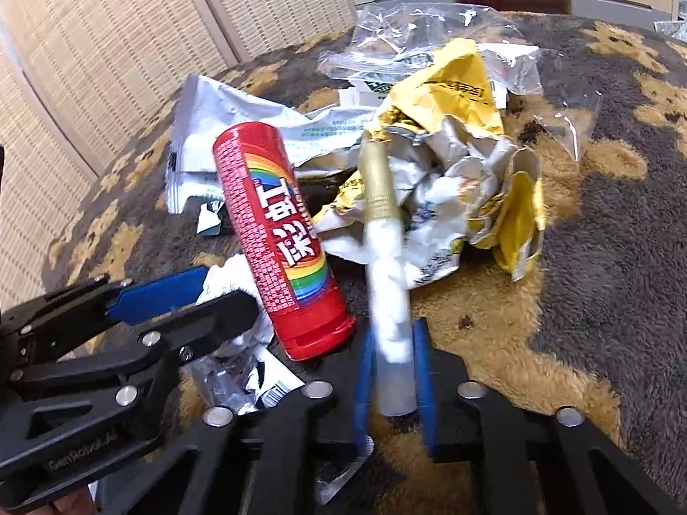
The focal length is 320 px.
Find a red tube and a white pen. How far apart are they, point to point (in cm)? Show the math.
Red tube: at (281, 241), depth ≈ 10.9 cm
White pen: at (389, 320), depth ≈ 10.8 cm
Difference in the image plane ≈ 4.6 cm
Depth difference = 10.9 − 10.8 = 0.1 cm
Total distance = √(difference in the image plane² + depth difference²) = √(4.6² + 0.1²) = 4.6 cm
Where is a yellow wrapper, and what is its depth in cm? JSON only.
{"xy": [460, 83], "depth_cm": 11.5}
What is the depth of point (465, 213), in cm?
10.1
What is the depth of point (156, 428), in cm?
6.2
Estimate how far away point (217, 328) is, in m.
0.11
